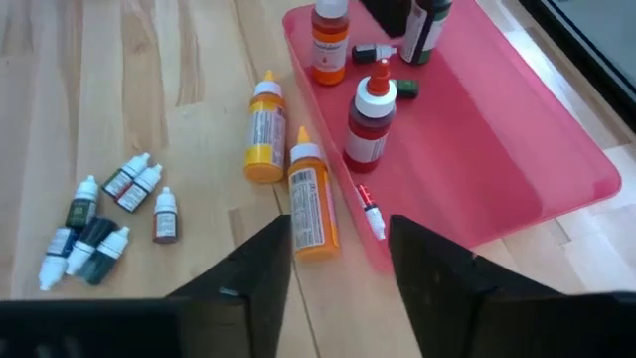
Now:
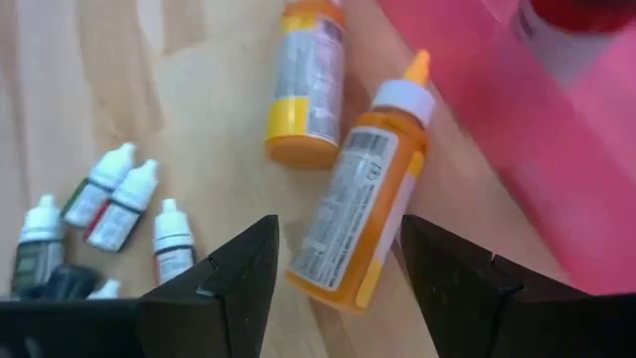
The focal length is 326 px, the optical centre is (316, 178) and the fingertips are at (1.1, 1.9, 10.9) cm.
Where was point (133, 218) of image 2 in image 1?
[144, 194]
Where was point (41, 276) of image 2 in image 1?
[84, 219]
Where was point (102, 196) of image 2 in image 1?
[128, 179]
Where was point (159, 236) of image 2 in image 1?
[159, 204]
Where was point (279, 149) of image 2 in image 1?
[254, 170]
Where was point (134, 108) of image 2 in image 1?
[152, 134]
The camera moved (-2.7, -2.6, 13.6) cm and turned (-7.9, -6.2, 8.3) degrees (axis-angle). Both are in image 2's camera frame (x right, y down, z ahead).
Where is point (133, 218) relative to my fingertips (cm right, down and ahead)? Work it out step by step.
In image 1: (144, 194)
Lens distortion: small
With the camera's turn undone = (144, 194) rotated by (7.9, 6.2, -8.3) degrees = (188, 170)
Parallax in x = 188 - 133 = 55 px
Pixels from centre = 188 - 316 = -128 px
Depth = (focal length * move right - pixels from centre * move ahead) / parallax = (326 * (-2.7) - (-128) * 13.6) / 55 = (-880.2 - (-1740.8)) / 55 = 860.6 / 55 = 15.6 cm
Right of the camera = (x - centre x) * depth / focal length = (133 - 316) * 15.6 / 326 = -8.8 cm
Down from the camera = (y - centre y) * depth / focal length = (218 - 178) * 15.6 / 326 = 1.9 cm
From the fingertips = (right, down, depth) - fingertips = (-8.8, 1.9, 15.6) - (1.1, 1.9, 10.9) = (-9.9, 0.0, 4.7) cm
Would the fingertips close on that exact spot? no
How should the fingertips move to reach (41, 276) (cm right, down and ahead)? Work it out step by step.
In image 1: (84, 219)
Lens distortion: small
With the camera's turn undone = (84, 219) rotated by (7.9, 6.2, -8.3) degrees = (141, 201)
Parallax in x = 141 - 41 = 100 px
Pixels from centre = 141 - 316 = -175 px
Depth = (focal length * move right - pixels from centre * move ahead) / parallax = (326 * (-2.7) - (-175) * 13.6) / 100 = (-880.2 - (-2380)) / 100 = 1499.8 / 100 = 15.0 cm
Right of the camera: about -12.9 cm
Down from the camera: about 4.6 cm
From the fingertips = (right, down, depth) - fingertips = (-12.9, 4.6, 15.0) - (1.1, 1.9, 10.9) = (-14.0, 2.7, 4.1) cm
Would the fingertips close on that exact spot? no
